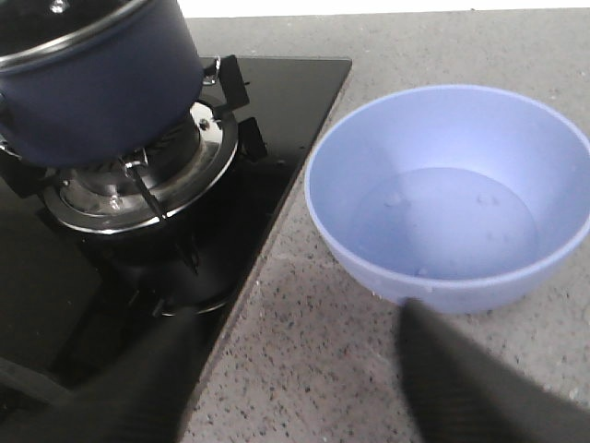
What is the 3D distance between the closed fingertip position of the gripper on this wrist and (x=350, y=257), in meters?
0.099

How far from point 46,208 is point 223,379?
0.771 feet

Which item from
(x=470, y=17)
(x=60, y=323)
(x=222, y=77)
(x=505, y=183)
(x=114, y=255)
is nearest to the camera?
(x=505, y=183)

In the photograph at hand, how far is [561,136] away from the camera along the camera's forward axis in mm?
243

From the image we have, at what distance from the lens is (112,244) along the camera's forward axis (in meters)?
0.350

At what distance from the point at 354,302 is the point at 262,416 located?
3.32 inches

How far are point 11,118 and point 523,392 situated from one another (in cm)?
31.3

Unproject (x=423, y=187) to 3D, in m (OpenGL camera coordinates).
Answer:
(0.086, 0.017, -0.311)

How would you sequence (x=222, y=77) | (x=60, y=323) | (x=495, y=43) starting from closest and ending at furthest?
(x=60, y=323) → (x=222, y=77) → (x=495, y=43)

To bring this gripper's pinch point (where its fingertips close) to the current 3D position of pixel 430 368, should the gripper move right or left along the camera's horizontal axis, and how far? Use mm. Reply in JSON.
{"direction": "right", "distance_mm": 27}

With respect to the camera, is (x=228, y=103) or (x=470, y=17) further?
(x=470, y=17)

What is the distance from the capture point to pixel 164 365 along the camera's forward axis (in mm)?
90

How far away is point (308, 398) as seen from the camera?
0.247 metres

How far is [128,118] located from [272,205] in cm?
11.8

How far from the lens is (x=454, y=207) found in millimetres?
298

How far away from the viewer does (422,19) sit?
491 mm

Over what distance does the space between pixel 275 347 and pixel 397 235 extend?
0.105 m

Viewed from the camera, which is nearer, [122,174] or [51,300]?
[51,300]

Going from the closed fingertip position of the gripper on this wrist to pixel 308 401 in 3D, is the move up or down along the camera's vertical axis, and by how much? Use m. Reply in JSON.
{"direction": "down", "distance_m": 0.071}

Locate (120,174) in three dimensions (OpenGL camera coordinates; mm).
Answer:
(-138, 28, -350)

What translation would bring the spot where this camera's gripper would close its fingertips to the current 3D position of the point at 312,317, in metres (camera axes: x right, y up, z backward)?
(0.008, -0.034, -0.161)

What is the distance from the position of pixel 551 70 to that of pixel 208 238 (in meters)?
0.321

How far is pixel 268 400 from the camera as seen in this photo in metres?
0.251

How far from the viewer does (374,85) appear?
0.428 meters

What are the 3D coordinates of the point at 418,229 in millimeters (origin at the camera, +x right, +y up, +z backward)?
(78, -11, -294)

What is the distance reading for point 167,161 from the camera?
36.2 cm
